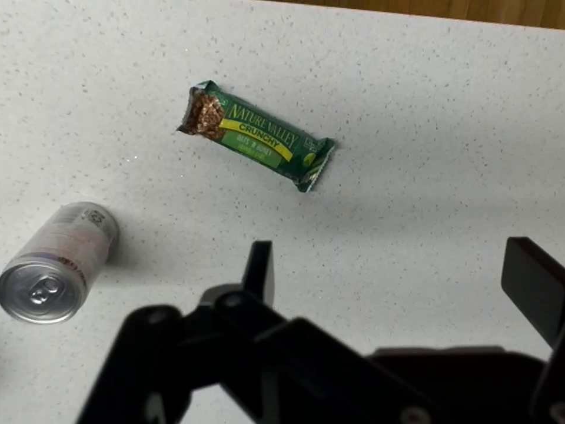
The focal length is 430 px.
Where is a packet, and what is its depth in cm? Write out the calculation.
Location: (256, 137)
Opposite edges: (187, 103), (324, 169)
Apparent span = √((324 - 187)² + (169 - 103)²) = 152 px
Real span ≈ 13.1 cm
Depth = focal length · real span / apparent span = 430 · 13.1 / 152 = 37.1 cm
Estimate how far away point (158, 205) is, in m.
0.40
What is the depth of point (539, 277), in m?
0.14
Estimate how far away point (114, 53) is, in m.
0.34
